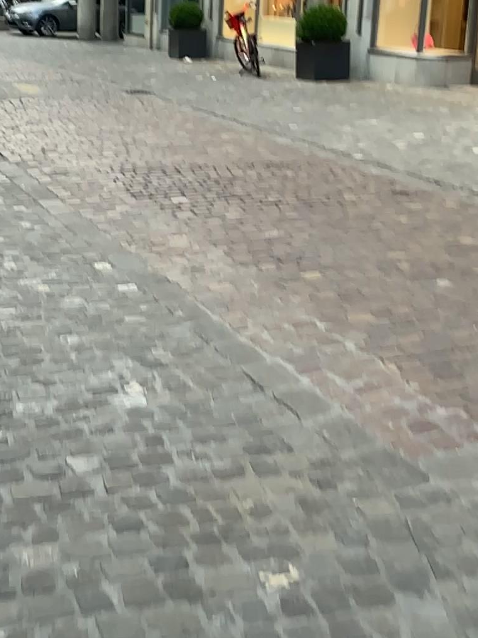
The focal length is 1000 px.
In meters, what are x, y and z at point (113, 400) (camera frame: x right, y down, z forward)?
(-0.41, 0.26, 3.29)

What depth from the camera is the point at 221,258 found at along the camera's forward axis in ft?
16.2

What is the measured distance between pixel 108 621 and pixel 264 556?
44 cm

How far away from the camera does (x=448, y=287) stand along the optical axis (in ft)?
14.9

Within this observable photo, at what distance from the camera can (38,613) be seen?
215cm

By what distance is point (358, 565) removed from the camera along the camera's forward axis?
2.41 meters

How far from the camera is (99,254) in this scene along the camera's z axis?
16.2 feet

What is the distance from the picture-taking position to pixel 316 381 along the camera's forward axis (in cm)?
352

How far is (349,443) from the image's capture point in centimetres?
306

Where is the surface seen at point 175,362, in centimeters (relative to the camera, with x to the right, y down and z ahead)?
(-23, 16, 366)

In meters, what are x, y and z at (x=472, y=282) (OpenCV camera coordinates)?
(1.05, -0.17, 4.60)

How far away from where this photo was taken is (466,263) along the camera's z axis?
4.88 m

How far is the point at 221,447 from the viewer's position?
2.99m
